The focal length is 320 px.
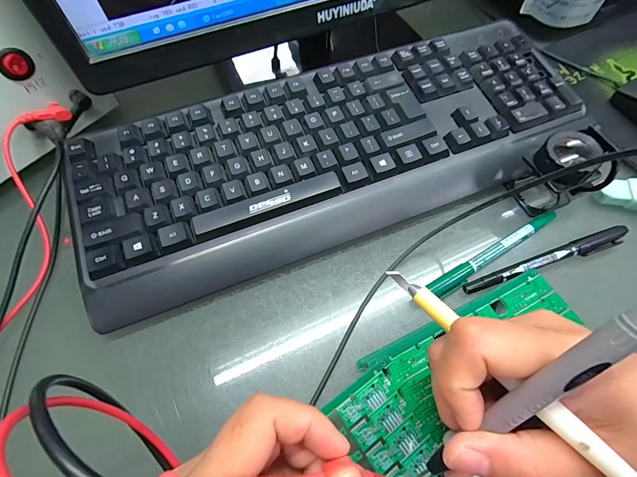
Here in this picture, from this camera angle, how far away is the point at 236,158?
0.831ft

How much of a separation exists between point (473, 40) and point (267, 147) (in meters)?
0.239

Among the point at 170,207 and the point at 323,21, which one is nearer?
the point at 170,207

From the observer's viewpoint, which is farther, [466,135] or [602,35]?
[602,35]

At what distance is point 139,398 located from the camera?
0.208m

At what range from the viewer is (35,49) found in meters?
0.247

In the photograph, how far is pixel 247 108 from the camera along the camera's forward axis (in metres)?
0.272

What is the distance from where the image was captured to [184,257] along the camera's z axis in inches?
9.12

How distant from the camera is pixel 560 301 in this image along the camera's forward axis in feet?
0.676

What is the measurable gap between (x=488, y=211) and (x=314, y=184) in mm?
149

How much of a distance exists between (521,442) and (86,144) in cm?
32.9

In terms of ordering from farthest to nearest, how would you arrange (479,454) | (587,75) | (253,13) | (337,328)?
1. (587,75)
2. (253,13)
3. (337,328)
4. (479,454)

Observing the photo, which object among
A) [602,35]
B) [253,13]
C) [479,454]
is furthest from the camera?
[602,35]

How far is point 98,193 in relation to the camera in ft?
0.785

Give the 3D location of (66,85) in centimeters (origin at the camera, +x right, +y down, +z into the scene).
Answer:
(-21.4, -13.0, 27.6)

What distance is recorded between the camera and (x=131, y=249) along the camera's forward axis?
0.223m

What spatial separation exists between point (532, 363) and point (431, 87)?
0.247 m

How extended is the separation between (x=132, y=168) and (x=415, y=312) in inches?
9.37

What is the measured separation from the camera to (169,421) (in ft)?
0.659

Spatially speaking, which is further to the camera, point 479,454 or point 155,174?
point 155,174

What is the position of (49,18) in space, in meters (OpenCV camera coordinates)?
(-0.176, -0.144, 0.212)

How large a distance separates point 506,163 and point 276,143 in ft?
0.640

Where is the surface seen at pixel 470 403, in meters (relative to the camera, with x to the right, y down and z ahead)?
(0.060, 0.065, 0.127)
